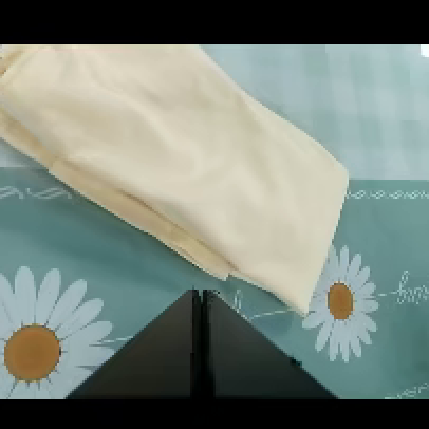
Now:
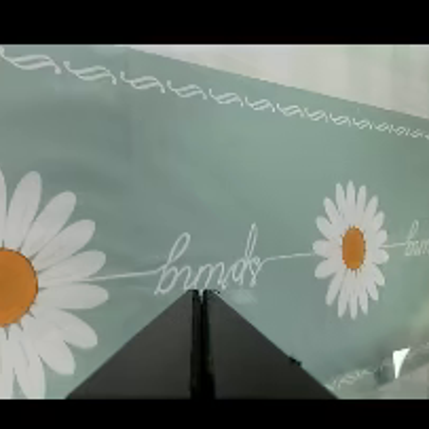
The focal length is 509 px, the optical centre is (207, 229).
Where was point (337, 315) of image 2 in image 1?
[328, 360]
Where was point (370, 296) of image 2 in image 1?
[362, 341]
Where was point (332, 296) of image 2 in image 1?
[322, 344]
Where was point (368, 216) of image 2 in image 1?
[353, 272]
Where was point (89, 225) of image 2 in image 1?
[99, 302]
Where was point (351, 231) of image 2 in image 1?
[336, 286]
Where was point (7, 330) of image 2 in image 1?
[39, 383]
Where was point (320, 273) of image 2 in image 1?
[307, 324]
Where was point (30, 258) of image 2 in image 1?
[54, 330]
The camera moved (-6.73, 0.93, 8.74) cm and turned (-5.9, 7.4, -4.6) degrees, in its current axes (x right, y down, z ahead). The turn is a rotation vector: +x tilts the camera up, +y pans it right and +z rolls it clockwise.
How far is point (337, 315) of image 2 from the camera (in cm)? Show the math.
Same point in image 1: (328, 360)
Lens distortion: small
Corrected for the turn = (328, 360) rotated by (5.9, -7.4, 4.6) degrees = (250, 310)
Parallax in x = 250 - 337 = -87 px
Pixels from centre = 250 - 207 = 43 px
Depth = (focal length * move right - pixels from centre * move ahead) / parallax = (509 * (-6.73) - 43 * 8.74) / (-87) = (-3425.57 - 375.82) / (-87) = -3801.39 / (-87) = 43.7 cm
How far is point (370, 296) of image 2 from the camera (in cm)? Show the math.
Same point in image 1: (362, 341)
Lens distortion: small
Corrected for the turn = (362, 341) rotated by (5.9, -7.4, 4.6) degrees = (284, 294)
Parallax in x = 284 - 370 = -86 px
Pixels from centre = 284 - 207 = 77 px
Depth = (focal length * move right - pixels from centre * move ahead) / parallax = (509 * (-6.73) - 77 * 8.74) / (-86) = (-3425.57 - 672.98) / (-86) = -4098.55 / (-86) = 47.7 cm
